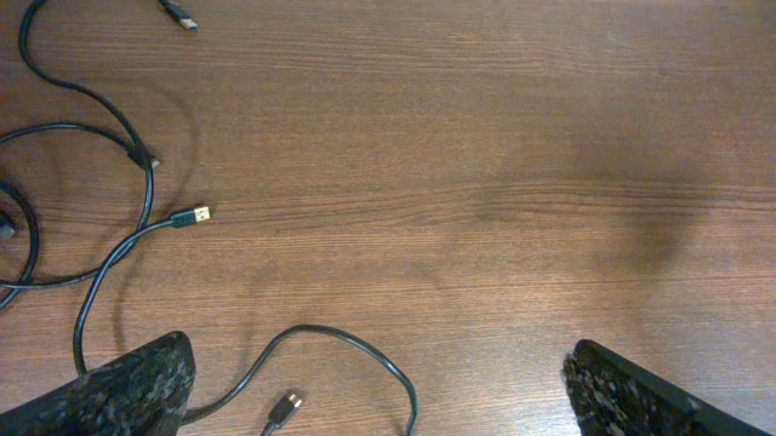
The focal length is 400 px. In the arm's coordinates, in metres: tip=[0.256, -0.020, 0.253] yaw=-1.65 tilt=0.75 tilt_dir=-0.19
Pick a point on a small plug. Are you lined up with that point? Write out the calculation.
Small plug: pixel (189, 217)
Going straight down, the gripper lands at: (358, 340)
Error right in the picture ≈ -0.154 m
Error up in the picture ≈ 0.103 m
Picture right, in the arm's axes = (cos(yaw), sin(yaw)) = (cos(-1.65), sin(-1.65)) = (-0.079, -0.997)
Picture up, in the arm's axes = (-sin(yaw), cos(yaw)) = (0.997, -0.079)
Move = error right × picture right + error up × picture up = -0.154 × (-0.079, -0.997) + 0.103 × (0.997, -0.079) = (0.115, 0.145) m
Goal = tip + move = (0.256, -0.020) + (0.115, 0.145) = (0.371, 0.125) m
Distance to move = √(0.115² + 0.145²) = 0.185 m
Lined up (within 0.02 m)? 0.185 ≥ 0.02, so no
